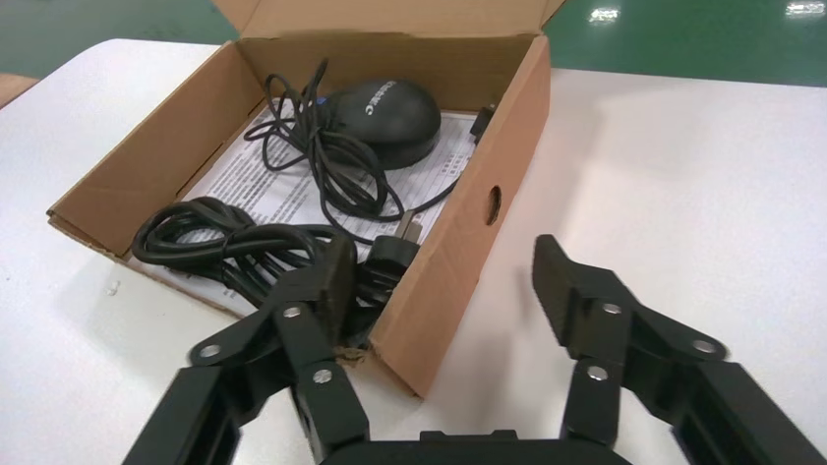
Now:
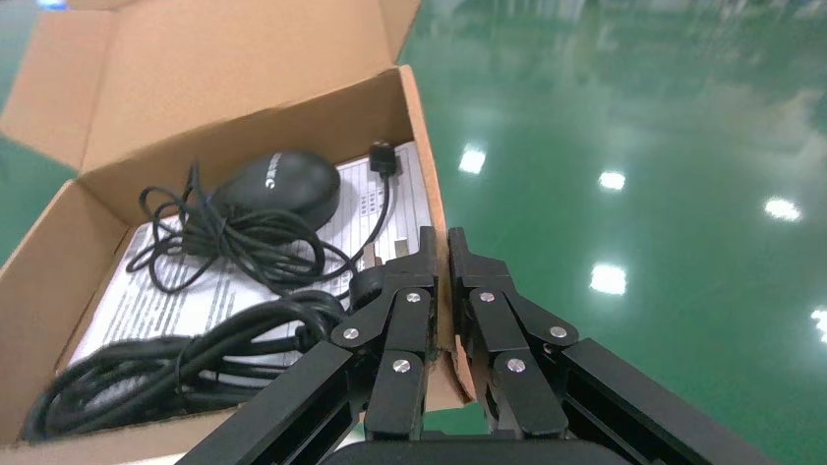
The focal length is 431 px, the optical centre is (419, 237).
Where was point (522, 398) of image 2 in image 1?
on the gripper
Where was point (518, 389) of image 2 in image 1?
on the gripper
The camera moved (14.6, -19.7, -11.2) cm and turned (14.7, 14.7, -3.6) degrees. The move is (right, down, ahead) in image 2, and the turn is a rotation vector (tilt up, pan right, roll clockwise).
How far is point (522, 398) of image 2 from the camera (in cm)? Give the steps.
Same point in image 1: it moves with the camera, so can't triangulate
Estimated depth ≈ 8.1 cm
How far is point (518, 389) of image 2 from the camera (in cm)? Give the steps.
Same point in image 1: it moves with the camera, so can't triangulate
Estimated depth ≈ 8.3 cm
